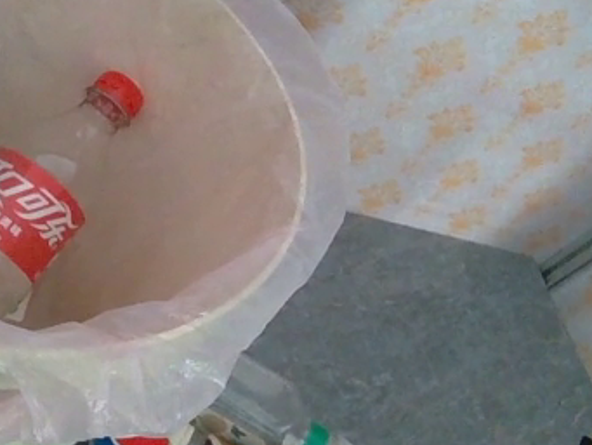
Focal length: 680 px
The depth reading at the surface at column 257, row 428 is 0.52 meters.
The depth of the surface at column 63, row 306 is 0.48 meters.
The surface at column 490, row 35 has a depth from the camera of 0.64 meters.
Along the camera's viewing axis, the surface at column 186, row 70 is 0.37 meters out.
